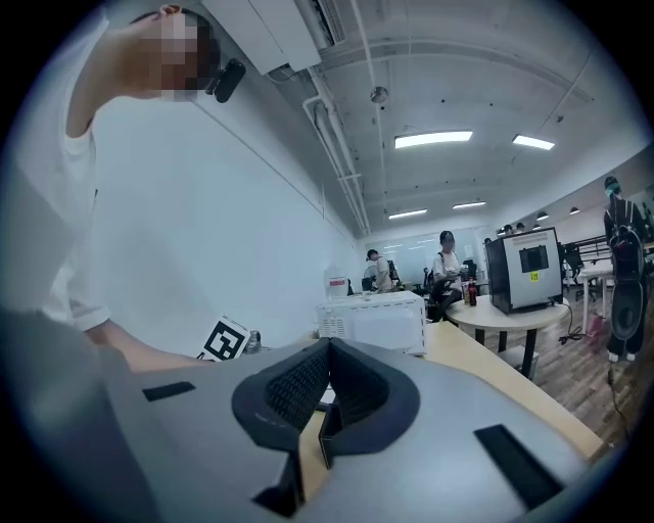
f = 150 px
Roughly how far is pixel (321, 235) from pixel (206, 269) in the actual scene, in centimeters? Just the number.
173.1

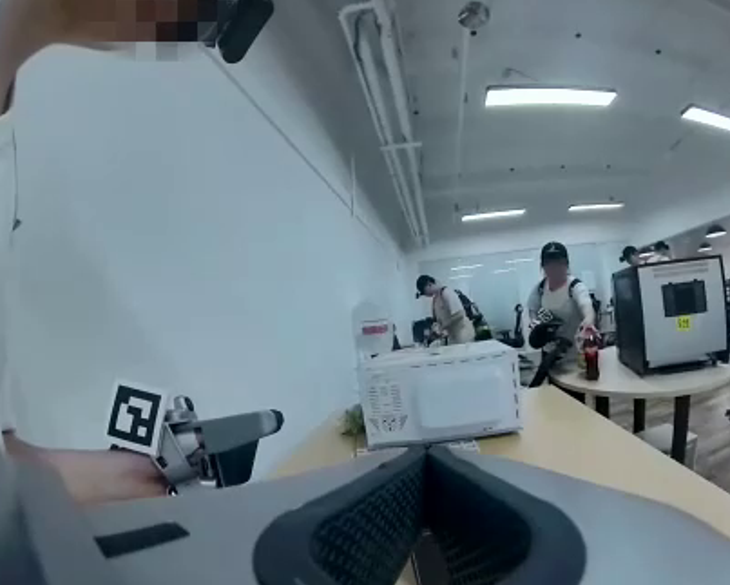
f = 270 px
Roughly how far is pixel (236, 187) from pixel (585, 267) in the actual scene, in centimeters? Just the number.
604.1

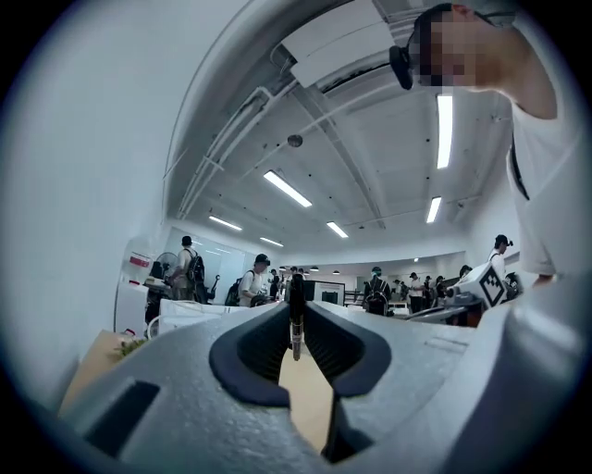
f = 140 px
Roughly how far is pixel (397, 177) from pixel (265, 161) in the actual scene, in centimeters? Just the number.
311.3

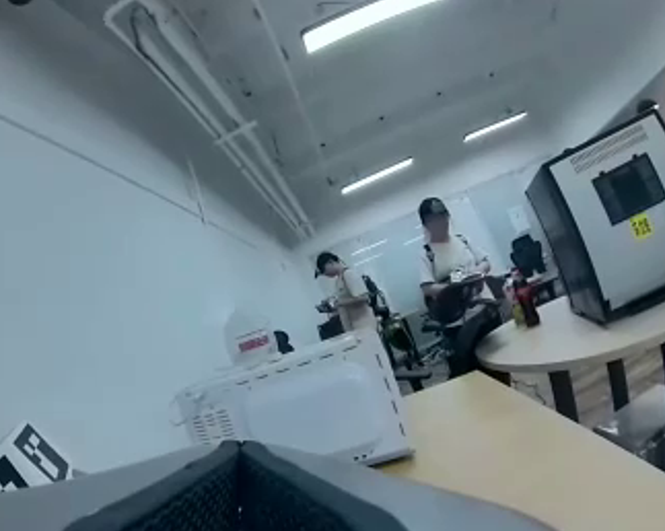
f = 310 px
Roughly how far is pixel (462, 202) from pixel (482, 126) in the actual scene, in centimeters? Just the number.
143.9

